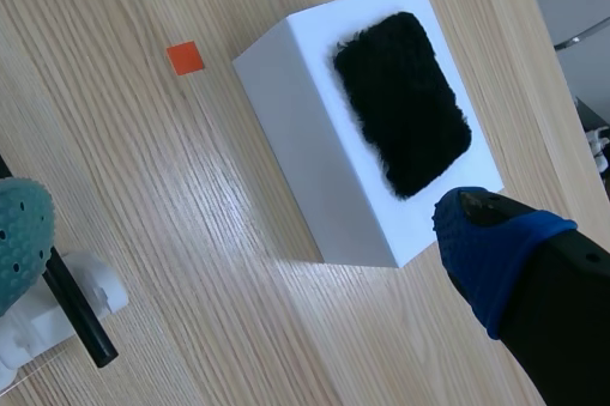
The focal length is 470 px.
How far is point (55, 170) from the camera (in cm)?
25.8
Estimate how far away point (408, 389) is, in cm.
36.3
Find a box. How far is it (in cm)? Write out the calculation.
Position in the image: (360, 225)
Edge pixels: (320, 6), (424, 248)
Span in the image = sqrt((424 - 320)^2 + (248 - 6)^2) = 263 px
Real span: about 15.1 cm
Distance = focal length * real span / span in the image = 470 * 15.1 / 263 = 27.0 cm
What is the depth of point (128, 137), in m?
0.28
